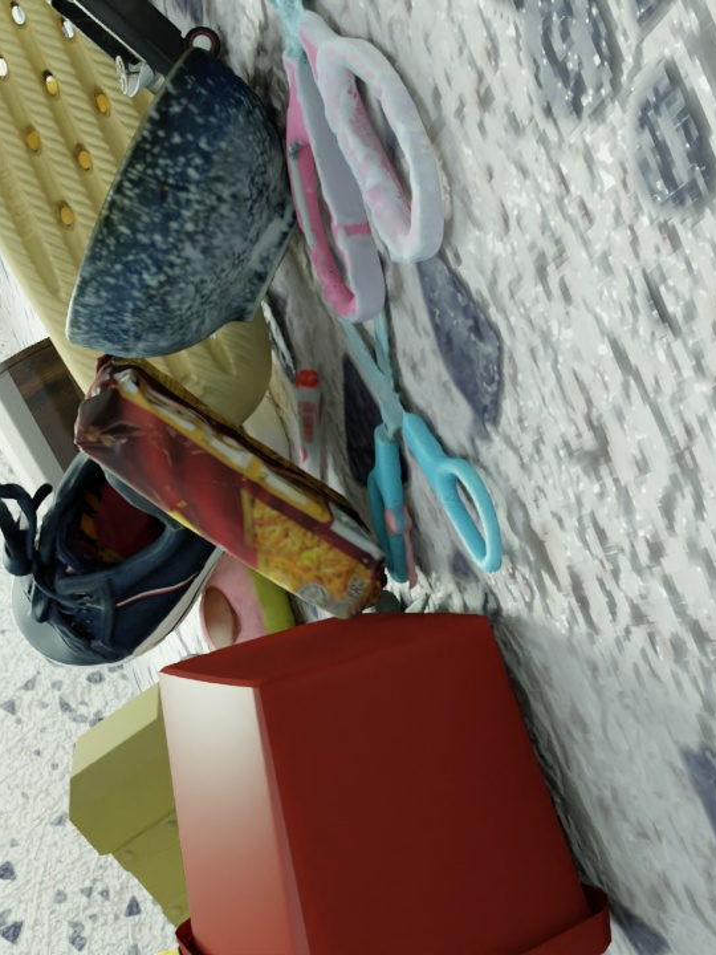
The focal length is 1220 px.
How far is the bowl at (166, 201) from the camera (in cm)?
44.2
